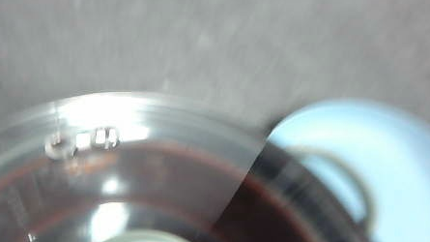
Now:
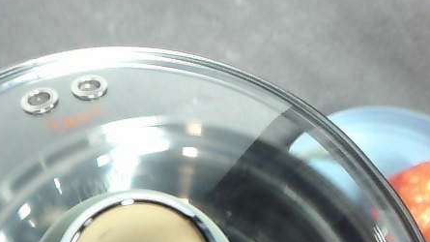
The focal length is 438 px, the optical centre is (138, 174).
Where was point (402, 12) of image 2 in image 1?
[378, 6]
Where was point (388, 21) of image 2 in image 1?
[364, 15]
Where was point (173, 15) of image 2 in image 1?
out of view
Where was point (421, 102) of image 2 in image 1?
[394, 99]
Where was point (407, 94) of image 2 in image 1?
[380, 91]
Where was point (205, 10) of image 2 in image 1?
out of view
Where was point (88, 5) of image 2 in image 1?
out of view
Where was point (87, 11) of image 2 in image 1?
out of view
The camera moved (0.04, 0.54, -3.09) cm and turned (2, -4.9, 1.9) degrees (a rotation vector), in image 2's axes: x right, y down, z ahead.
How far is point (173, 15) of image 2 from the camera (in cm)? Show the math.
In image 1: out of view, so can't triangulate
Depth by eye ≈ 53.4 cm
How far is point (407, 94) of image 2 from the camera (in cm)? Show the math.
In image 1: (380, 91)
Lens distortion: small
Corrected for the turn = (380, 91) rotated by (-2, 4.9, -1.9) degrees = (427, 94)
Shift in x = 427 - 407 = 20 px
Pixels from centre = 427 - 138 = 289 px
Depth = (focal length * move right - pixels from centre * move ahead) / shift = (438 * 0.04 - 289 * (-3.09)) / 20 = (17.52 - (-893.01)) / 20 = 910.53 / 20 = 45.5 cm
